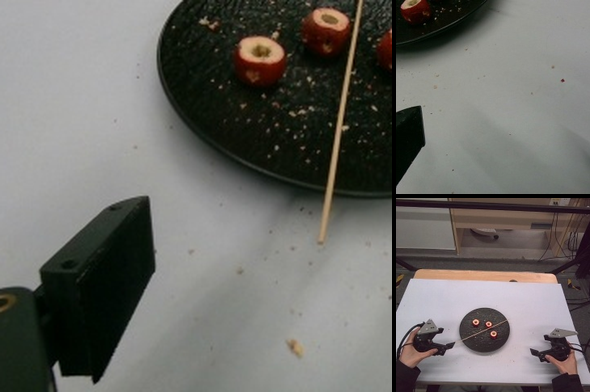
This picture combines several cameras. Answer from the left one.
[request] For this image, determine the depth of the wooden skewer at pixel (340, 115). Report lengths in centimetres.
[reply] about 17cm
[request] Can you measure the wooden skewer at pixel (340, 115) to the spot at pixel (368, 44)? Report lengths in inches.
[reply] about 4in
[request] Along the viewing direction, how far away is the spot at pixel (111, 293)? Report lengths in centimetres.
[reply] about 8cm
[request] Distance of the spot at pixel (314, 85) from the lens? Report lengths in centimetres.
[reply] about 21cm
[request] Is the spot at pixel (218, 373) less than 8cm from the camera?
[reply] no
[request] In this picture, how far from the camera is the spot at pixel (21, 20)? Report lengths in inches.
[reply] about 10in
